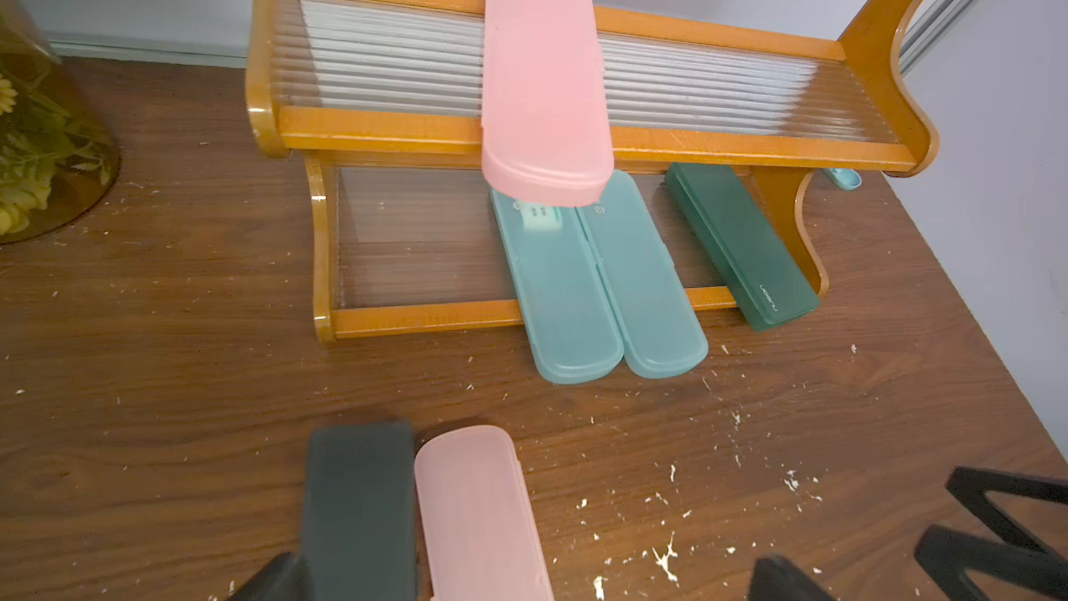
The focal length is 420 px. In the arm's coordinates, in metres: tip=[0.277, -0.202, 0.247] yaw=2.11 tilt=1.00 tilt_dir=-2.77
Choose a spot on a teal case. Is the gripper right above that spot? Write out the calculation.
Teal case: at (649, 302)
Where the gripper would land: (461, 567)
Gap right in the image ≈ 0.147 m
Gap up in the image ≈ 0.194 m
Image right, in the arm's axes = (cos(yaw), sin(yaw)) = (cos(2.11), sin(2.11)) = (-0.513, 0.858)
Image up, in the arm's axes = (-sin(yaw), cos(yaw)) = (-0.858, -0.513)
Move = gap right · image right + gap up · image up = 0.147 · (-0.513, 0.858) + 0.194 · (-0.858, -0.513) = (-0.242, 0.027) m
New position = tip + move = (0.277, -0.202) + (-0.242, 0.027) = (0.035, -0.175) m
Length of the move = √((-0.242)² + 0.027²) = 0.244 m
Lined up (within 0.02 m)? 0.244 ≥ 0.02, so no
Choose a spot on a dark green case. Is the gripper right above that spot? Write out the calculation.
Dark green case: at (775, 294)
Where the gripper would land: (461, 567)
Gap right in the image ≈ 0.278 m
Gap up in the image ≈ 0.218 m
Image right, in the arm's axes = (cos(yaw), sin(yaw)) = (cos(2.11), sin(2.11)) = (-0.513, 0.858)
Image up, in the arm's axes = (-sin(yaw), cos(yaw)) = (-0.858, -0.513)
Move = gap right · image right + gap up · image up = 0.278 · (-0.513, 0.858) + 0.218 · (-0.858, -0.513) = (-0.330, 0.127) m
New position = tip + move = (0.277, -0.202) + (-0.330, 0.127) = (-0.053, -0.075) m
Length of the move = √((-0.330)² + 0.127²) = 0.354 m
Lined up (within 0.02 m)? 0.354 ≥ 0.02, so no
